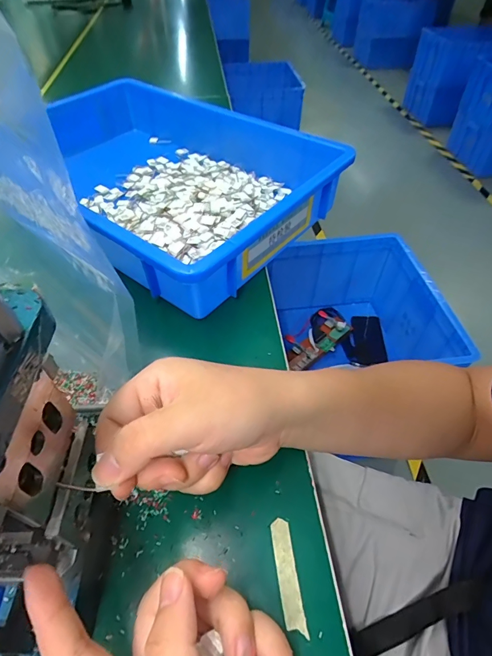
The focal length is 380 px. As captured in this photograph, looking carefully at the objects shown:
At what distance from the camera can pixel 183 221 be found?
1.454 ft

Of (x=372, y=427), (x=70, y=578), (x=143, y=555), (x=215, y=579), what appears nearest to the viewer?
(x=215, y=579)

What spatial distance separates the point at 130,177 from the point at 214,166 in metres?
0.12

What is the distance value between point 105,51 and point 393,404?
68.99 inches

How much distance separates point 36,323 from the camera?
0.496ft

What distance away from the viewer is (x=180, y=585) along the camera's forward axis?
17.7 centimetres

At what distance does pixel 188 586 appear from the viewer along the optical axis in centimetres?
17.7

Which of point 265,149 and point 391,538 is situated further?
point 265,149

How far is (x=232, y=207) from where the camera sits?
1.503 feet

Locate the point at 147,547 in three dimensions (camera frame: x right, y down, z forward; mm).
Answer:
(-66, 147, 252)

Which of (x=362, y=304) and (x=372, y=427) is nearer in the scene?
(x=372, y=427)

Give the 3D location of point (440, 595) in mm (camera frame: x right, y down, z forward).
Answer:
(190, 262, 367)

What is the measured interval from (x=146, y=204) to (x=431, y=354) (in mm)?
681

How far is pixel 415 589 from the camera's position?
1.294 ft

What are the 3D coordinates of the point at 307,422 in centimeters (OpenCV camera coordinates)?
(4.1, 6.3, 25.0)

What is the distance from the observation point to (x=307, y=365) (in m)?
0.94

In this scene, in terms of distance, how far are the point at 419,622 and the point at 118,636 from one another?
301 mm

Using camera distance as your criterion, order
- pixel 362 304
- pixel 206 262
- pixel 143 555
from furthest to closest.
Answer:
pixel 362 304 → pixel 206 262 → pixel 143 555

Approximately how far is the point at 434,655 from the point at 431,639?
1.1cm

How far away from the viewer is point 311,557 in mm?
248

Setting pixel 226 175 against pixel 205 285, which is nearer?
pixel 205 285

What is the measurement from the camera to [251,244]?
36.4 centimetres

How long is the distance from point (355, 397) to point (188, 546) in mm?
152
